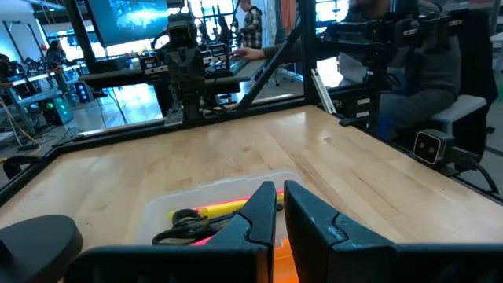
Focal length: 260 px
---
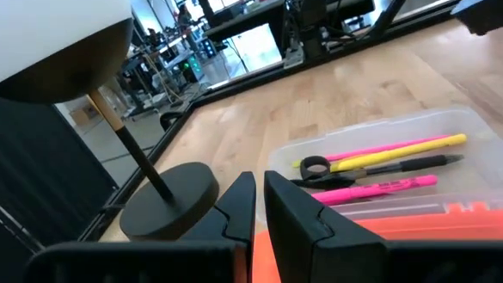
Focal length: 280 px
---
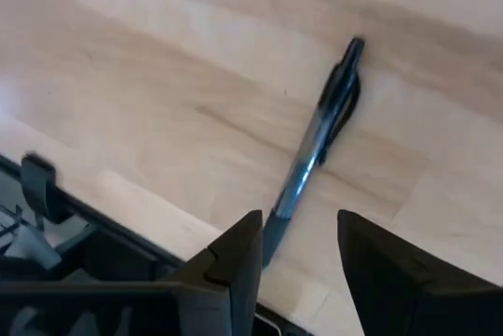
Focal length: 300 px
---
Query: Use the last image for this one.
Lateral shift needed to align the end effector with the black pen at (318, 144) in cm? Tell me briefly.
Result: Something like 1.0 cm to the right.
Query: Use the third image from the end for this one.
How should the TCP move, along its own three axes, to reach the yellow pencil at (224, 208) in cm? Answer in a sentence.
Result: Head 5.1 cm to the left, 14.5 cm down and 20.1 cm forward.
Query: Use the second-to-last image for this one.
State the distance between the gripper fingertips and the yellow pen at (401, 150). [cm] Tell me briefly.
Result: Close to 26.1 cm.
